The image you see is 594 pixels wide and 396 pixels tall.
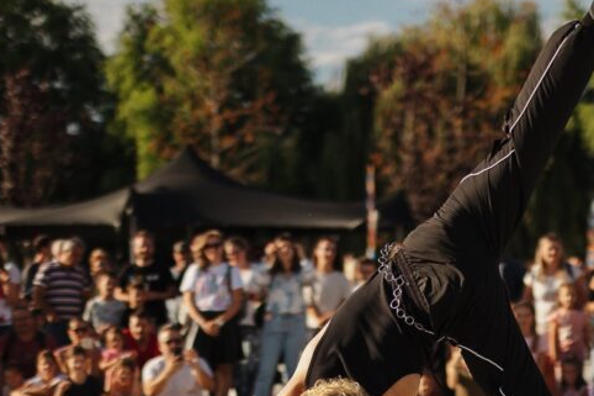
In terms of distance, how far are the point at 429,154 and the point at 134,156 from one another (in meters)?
15.9

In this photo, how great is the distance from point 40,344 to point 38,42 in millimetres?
38585

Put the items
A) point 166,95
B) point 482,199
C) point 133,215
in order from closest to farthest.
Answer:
1. point 482,199
2. point 133,215
3. point 166,95

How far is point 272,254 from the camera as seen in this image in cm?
1349

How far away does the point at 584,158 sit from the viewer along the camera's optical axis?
45.9 meters

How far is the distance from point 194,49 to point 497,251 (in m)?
47.2

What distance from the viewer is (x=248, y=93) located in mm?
51704

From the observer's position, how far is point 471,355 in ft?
15.0

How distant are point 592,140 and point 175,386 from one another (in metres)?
35.5

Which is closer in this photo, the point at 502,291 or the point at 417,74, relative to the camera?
the point at 502,291

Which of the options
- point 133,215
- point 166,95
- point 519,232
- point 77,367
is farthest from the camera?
point 166,95

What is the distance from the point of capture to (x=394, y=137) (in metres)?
43.7

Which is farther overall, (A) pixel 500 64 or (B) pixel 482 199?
(A) pixel 500 64

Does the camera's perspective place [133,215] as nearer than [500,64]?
Yes

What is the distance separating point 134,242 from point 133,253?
18cm

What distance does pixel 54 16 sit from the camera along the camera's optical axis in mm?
51791

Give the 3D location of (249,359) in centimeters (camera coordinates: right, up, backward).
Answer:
(-52, -179, -1448)

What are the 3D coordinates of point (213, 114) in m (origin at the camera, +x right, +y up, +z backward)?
(-3.02, 3.05, -48.61)

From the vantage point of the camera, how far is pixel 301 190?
149 feet

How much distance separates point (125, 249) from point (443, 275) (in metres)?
29.7

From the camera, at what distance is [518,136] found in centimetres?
449

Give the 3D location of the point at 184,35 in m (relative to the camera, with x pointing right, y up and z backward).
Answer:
(-4.39, 6.38, -52.51)

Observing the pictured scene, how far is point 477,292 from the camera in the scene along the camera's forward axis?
448cm
